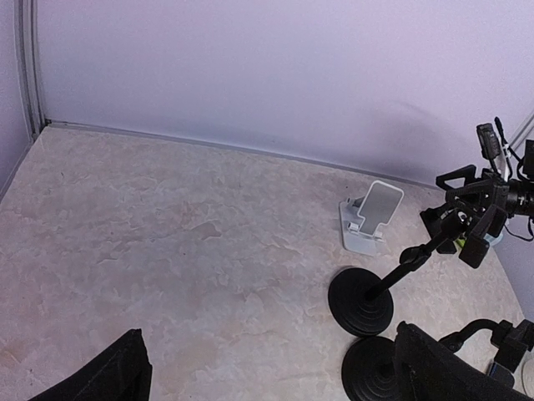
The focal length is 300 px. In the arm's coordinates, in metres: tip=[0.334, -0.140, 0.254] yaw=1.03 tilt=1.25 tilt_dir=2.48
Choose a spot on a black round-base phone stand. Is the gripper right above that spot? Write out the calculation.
Black round-base phone stand: at (368, 373)
Going straight down, the gripper lands at: (195, 400)
Error right in the image ≈ 0.216 m
Error up in the image ≈ 0.034 m
Image right, in the arm's axes = (cos(yaw), sin(yaw)) = (cos(1.03), sin(1.03)) = (0.515, 0.857)
Image up, in the arm's axes = (-sin(yaw), cos(yaw)) = (-0.857, 0.515)
Move = error right × image right + error up × image up = 0.216 × (0.515, 0.857) + 0.034 × (-0.857, 0.515) = (0.082, 0.203) m
Target = tip + move = (0.334, -0.140) + (0.082, 0.203) = (0.416, 0.063) m
Distance to move = √(0.082² + 0.203²) = 0.219 m
Lined up (within 0.02 m)? 0.219 ≥ 0.02, so no
